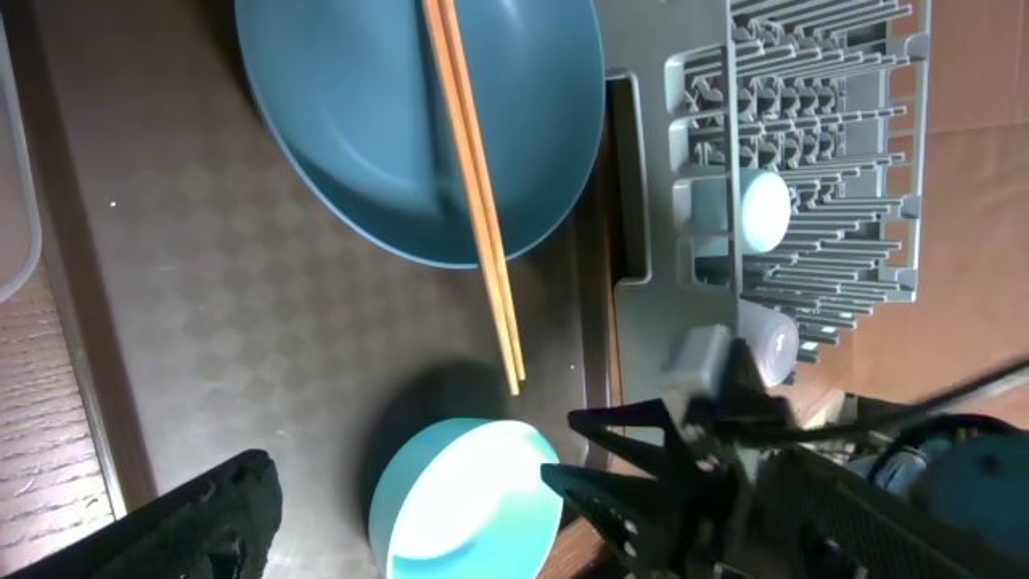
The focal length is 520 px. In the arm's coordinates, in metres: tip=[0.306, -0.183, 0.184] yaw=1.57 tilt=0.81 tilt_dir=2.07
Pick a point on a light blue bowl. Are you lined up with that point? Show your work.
Light blue bowl: pixel (467, 499)
Going straight down, the gripper lands at: (231, 331)
Error right in the image: about 0.131 m
Error up in the image: about -0.123 m
Image right, in the arm's axes = (cos(yaw), sin(yaw)) = (cos(1.57), sin(1.57)) = (0.001, 1.000)
Image up, in the arm's axes = (-sin(yaw), cos(yaw)) = (-1.000, 0.001)
Move = error right * image right + error up * image up = 0.131 * (0.001, 1.000) + (-0.123) * (-1.000, 0.001) = (0.123, 0.131) m
Target = tip + move = (0.306, -0.183) + (0.123, 0.131) = (0.429, -0.052) m
Length of the move = sqrt(0.123^2 + 0.131^2) = 0.180 m
Lined up (within 0.02 m)? 0.180 >= 0.02, so no
